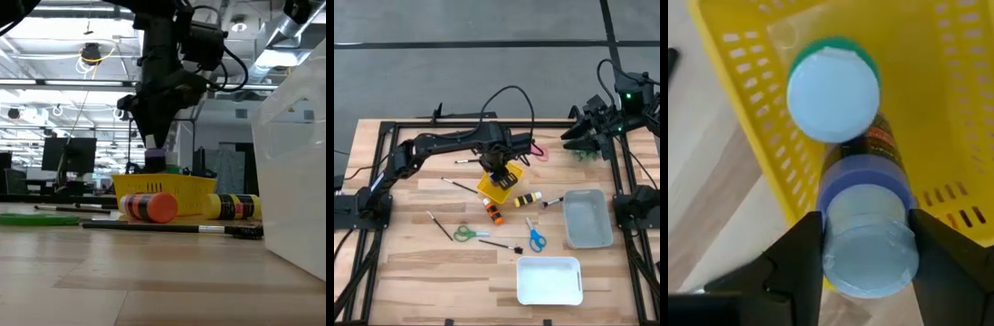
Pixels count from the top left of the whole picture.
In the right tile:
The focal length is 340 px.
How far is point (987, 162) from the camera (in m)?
0.175
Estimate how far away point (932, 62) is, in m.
0.188
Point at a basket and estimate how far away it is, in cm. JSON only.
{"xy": [976, 104], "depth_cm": 16.4}
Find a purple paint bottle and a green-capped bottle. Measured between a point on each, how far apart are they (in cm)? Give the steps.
Purple paint bottle: pixel (861, 224), depth: about 9.0 cm
Green-capped bottle: pixel (833, 91), depth: about 9.7 cm
Difference in the image plane: about 3.8 cm
Depth difference = 9.7 - 9.0 = 0.7 cm
Straight-line distance = sqrt(difference in the image plane^2 + depth difference^2) = sqrt(3.8^2 + 0.7^2) = 3.9 cm
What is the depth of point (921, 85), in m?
0.193
